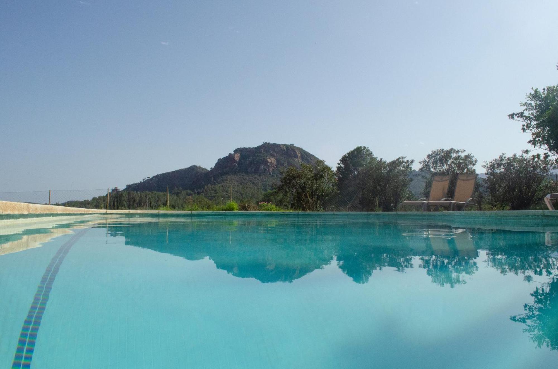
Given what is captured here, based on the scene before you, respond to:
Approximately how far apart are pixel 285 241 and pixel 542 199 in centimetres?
933

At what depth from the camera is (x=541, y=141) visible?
24.5 feet

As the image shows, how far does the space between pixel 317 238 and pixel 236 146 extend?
59.7 ft

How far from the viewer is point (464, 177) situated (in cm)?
980

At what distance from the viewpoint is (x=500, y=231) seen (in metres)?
5.77

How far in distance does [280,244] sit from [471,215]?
17.8ft

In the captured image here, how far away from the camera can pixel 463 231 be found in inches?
232

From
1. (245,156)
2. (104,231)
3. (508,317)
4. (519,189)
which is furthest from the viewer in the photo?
(245,156)

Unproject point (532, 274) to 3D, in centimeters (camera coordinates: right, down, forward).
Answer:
(186, 67, 247)

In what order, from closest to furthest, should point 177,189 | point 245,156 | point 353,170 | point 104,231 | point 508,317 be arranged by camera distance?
point 508,317 → point 104,231 → point 353,170 → point 177,189 → point 245,156

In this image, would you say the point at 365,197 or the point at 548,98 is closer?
the point at 548,98

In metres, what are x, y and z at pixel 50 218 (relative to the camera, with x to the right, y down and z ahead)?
(-5.81, 0.87, 8.52)

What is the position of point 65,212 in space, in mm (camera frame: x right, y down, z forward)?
(-6649, 867, 10430)

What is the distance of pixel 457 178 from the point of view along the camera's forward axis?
35.0ft

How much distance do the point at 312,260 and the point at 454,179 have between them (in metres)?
10.1

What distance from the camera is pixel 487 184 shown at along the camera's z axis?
1084cm

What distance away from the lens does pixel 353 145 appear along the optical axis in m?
15.7

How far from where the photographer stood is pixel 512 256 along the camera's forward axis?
128 inches

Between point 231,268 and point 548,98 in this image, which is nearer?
point 231,268

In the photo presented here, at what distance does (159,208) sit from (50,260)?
10888 millimetres

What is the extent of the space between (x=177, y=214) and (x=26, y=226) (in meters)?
5.73

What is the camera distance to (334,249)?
3.87 m

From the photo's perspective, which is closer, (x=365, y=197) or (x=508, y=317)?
(x=508, y=317)
